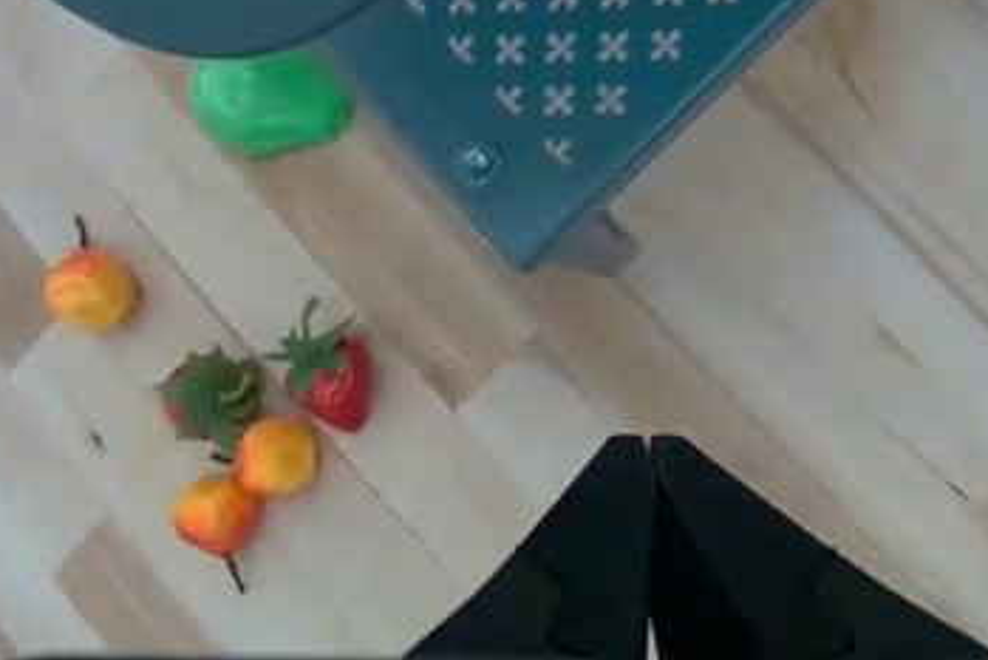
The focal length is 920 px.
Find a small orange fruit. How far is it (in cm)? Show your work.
Pixel: (273, 454)
Edge pixels: (274, 417), (274, 497)
Size in the image = 497 - 417 = 80 px
True size ≈ 2.9 cm
Distance = focal length * true size / size in the image = 920 * 2.9 / 80 = 33.4 cm
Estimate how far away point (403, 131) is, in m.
0.205
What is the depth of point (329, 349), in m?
0.330
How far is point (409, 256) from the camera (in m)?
0.350
